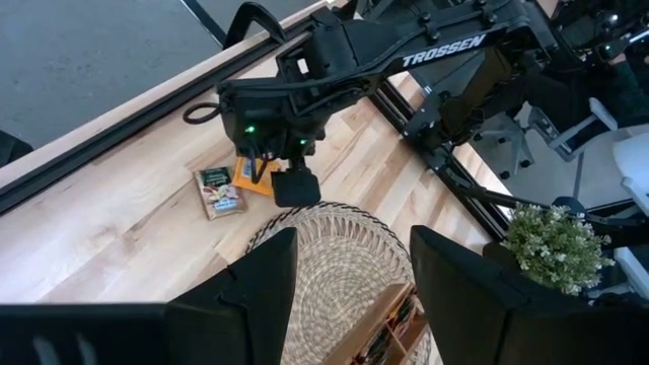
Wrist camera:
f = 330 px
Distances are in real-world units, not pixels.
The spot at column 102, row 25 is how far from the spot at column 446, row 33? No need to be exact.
155 cm
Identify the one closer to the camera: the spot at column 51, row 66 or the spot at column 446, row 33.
the spot at column 446, row 33
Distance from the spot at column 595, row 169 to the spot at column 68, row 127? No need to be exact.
458 cm
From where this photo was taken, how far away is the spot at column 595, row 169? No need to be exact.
358 cm
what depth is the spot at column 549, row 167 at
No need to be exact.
299 cm
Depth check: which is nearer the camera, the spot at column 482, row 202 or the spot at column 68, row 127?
the spot at column 482, row 202
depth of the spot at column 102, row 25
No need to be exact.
135 cm
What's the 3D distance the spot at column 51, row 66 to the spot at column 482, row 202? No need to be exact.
153 cm
